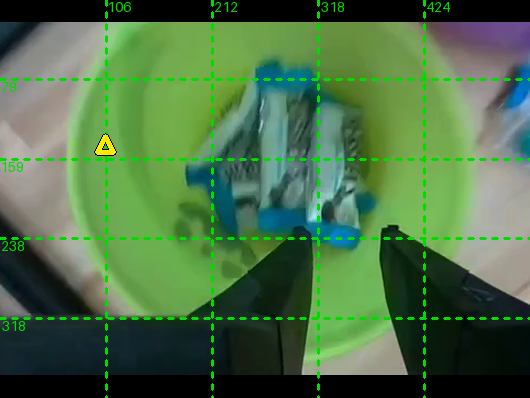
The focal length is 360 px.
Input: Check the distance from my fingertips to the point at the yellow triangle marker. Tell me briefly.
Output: Approximately 0.105 metres.
